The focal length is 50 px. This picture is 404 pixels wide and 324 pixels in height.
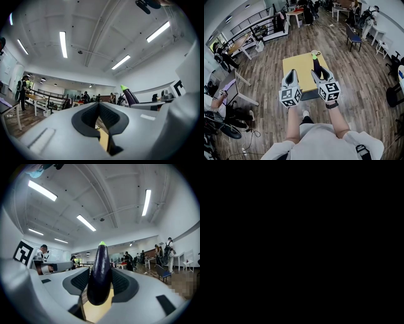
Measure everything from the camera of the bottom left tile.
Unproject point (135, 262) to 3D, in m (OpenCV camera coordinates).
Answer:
(3.258, 1.780, 3.751)

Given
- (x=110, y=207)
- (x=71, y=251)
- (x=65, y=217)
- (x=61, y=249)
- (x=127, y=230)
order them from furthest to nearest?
(x=71, y=251), (x=61, y=249), (x=127, y=230), (x=65, y=217), (x=110, y=207)

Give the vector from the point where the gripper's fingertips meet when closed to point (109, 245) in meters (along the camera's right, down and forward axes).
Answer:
(0.583, 0.052, 3.304)

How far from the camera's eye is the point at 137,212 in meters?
2.129

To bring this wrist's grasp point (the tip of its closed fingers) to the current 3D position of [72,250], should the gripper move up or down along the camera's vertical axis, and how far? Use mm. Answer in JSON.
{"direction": "down", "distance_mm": 645}

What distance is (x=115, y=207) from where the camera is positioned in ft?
6.370

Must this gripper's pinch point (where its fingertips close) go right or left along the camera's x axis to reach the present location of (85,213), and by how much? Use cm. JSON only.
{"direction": "left", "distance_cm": 91.9}

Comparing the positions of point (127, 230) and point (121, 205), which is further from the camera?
point (127, 230)

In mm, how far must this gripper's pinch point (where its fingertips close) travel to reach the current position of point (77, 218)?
2122

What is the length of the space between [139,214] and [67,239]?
6.894 m

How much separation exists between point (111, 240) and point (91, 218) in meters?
2.095

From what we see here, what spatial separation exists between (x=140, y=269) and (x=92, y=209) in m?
5.770

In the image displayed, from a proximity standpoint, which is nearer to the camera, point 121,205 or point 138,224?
point 121,205

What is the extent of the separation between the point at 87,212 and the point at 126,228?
2852 mm

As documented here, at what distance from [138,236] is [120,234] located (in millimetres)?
1223

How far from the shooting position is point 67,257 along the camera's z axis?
192.11 inches

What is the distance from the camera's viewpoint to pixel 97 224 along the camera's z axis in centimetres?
331.4

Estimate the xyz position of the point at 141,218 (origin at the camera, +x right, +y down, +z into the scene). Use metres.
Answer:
(2.685, -1.705, 2.296)

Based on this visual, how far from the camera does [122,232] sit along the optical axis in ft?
10.586

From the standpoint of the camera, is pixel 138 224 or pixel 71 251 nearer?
pixel 138 224

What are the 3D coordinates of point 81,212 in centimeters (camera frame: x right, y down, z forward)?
(-112.2, -182.4, 232.2)

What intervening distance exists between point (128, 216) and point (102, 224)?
6.286 ft

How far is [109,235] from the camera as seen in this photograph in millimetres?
3636

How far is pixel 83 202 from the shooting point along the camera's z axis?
175.9cm

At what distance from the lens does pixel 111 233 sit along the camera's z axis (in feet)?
11.744

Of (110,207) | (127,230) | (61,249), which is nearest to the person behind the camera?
(110,207)

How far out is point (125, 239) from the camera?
9.922 ft
